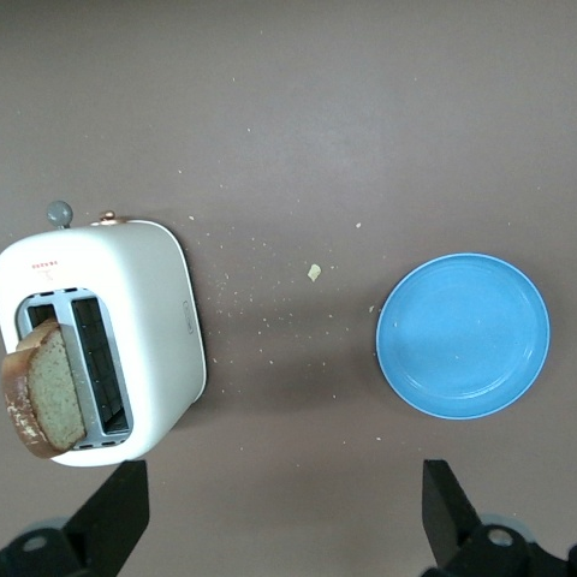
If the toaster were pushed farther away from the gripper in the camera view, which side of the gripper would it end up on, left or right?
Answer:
Left.
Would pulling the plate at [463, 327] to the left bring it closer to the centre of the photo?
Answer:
Yes.
